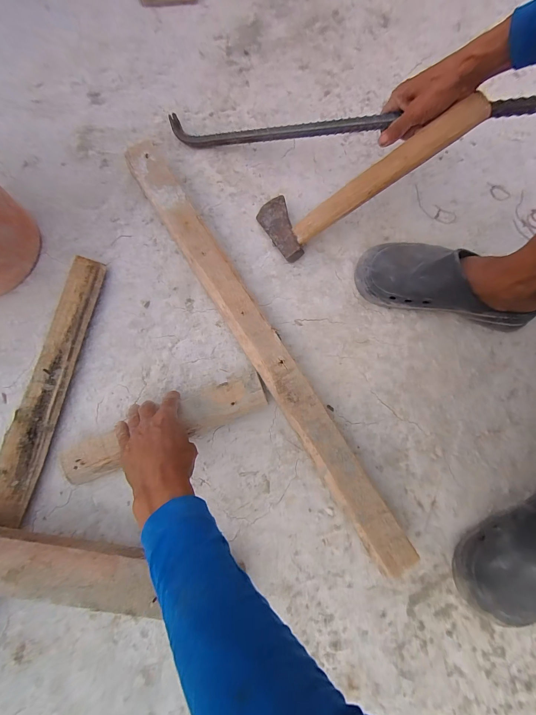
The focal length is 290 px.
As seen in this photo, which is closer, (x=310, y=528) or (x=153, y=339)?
(x=310, y=528)

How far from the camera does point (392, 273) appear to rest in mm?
453

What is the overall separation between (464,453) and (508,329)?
8.15 inches

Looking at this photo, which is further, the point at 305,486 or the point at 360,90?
the point at 360,90

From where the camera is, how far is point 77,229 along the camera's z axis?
0.530 m

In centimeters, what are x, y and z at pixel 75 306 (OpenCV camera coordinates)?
(-31.2, -8.2, 46.7)

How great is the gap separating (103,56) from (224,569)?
0.957m

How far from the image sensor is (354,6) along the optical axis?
24.94 inches

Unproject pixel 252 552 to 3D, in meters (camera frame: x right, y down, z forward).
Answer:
(-0.022, 0.279, 0.412)

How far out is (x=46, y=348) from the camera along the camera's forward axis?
44.1cm

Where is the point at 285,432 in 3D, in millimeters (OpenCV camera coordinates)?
(27, 116, 444)

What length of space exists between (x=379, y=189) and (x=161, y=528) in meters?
0.514

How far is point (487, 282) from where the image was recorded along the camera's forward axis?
384 mm

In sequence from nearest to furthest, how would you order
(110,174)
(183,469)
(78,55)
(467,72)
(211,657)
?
(211,657) < (183,469) < (467,72) < (110,174) < (78,55)

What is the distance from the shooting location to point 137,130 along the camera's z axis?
0.582 meters

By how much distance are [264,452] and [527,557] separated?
34.9 cm

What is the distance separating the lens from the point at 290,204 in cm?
52.7

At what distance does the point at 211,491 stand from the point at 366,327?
1.161ft

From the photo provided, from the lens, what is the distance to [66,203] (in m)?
0.540

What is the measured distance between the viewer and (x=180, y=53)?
24.21 inches

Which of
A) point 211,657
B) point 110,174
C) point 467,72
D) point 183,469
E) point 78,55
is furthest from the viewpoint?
point 78,55

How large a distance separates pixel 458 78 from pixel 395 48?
0.409 metres

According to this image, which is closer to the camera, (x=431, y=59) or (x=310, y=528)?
(x=310, y=528)
